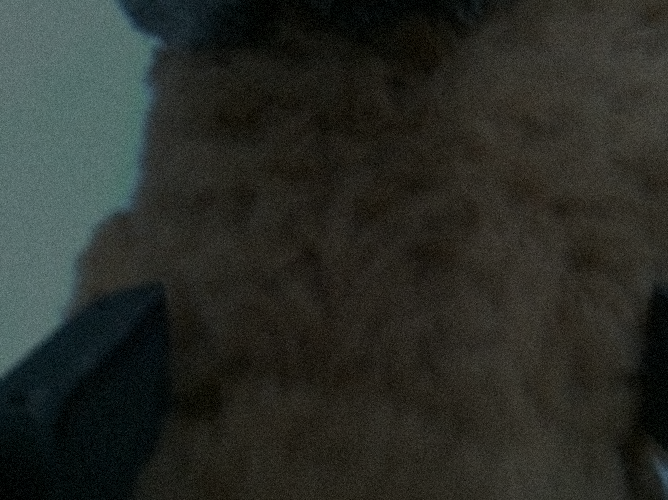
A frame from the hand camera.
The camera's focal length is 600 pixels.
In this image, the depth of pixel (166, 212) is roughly 11.4 centimetres.
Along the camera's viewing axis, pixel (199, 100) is 12.3 centimetres out.
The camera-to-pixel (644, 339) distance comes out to 9.3 centimetres.
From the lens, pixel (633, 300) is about 9.4 centimetres away.
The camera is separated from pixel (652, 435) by 8.9 centimetres.
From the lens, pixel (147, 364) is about 8.6 centimetres away.
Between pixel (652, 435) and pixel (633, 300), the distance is 2.1 centimetres.
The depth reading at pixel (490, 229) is 9.7 centimetres.
